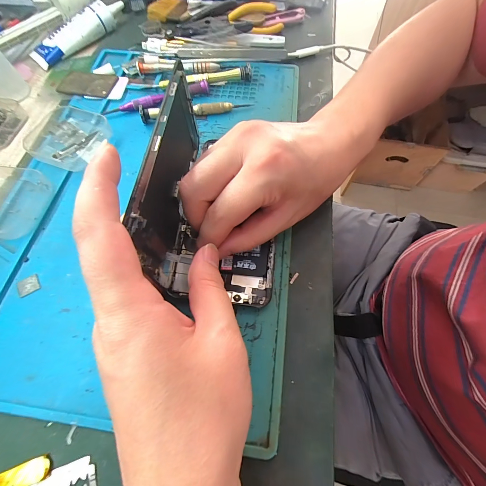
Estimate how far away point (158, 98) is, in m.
0.261
